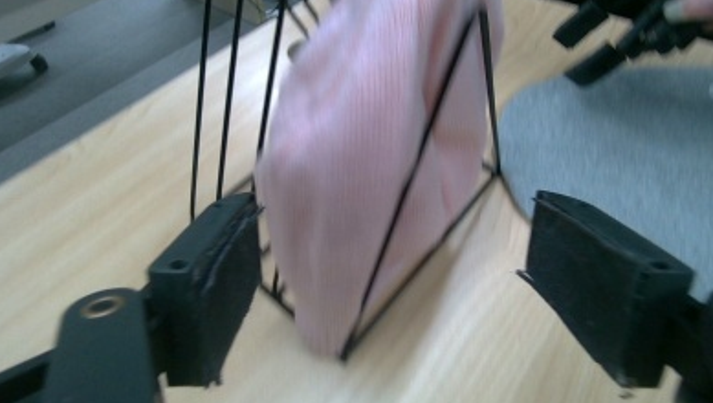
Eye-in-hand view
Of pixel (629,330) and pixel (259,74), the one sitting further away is pixel (259,74).
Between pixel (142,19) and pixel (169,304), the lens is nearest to pixel (169,304).
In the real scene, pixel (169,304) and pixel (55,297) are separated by 28.1 centimeters, point to point.
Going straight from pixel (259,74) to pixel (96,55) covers 146.9 centimeters.
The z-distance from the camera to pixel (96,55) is 150.2 centimeters.
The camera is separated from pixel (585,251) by 7.9 centimeters.
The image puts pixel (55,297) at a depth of 27.7 centimeters.
